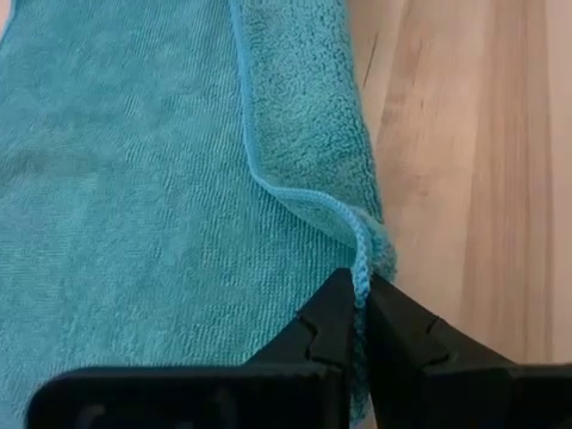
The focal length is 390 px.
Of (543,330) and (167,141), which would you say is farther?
(167,141)

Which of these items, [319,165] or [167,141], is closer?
[319,165]

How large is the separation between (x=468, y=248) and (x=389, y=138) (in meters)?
0.063

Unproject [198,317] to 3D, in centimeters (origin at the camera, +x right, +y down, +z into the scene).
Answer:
(-3.7, 4.4, 16.8)

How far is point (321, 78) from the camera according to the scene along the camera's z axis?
18.3 cm

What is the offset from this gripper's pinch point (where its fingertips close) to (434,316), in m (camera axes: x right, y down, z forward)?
(0.009, 0.000, -0.035)

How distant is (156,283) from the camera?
7.01 inches

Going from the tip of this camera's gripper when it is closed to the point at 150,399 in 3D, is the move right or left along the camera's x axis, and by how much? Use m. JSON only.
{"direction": "left", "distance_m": 0.032}

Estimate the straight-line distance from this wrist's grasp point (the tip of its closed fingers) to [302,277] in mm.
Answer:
56

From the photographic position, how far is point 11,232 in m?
0.206

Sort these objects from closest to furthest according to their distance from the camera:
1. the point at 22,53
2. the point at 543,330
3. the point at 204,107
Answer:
1. the point at 543,330
2. the point at 204,107
3. the point at 22,53

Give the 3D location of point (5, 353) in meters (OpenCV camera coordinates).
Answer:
(-0.125, 0.062, 0.182)

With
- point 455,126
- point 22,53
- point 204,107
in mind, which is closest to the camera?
point 455,126

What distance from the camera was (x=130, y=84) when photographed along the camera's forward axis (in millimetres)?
226

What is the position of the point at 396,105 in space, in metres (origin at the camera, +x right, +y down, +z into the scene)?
(0.054, -0.054, 0.186)

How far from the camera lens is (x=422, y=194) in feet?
0.549

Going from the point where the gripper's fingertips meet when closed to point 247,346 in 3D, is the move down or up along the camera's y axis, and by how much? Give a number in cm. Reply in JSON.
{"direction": "down", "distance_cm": 3.4}

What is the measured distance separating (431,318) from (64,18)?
286 millimetres

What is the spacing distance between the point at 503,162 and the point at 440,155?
0.028m

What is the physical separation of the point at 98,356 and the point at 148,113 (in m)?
0.124

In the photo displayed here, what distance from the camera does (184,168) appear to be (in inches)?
7.78

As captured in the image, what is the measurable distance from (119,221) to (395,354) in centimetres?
16.3

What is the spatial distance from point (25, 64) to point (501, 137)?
0.898 feet

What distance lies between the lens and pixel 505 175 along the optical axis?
162 mm

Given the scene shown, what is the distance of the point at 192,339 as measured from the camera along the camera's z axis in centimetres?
16.5

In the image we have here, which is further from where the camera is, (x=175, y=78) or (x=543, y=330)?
(x=175, y=78)

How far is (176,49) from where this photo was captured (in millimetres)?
227
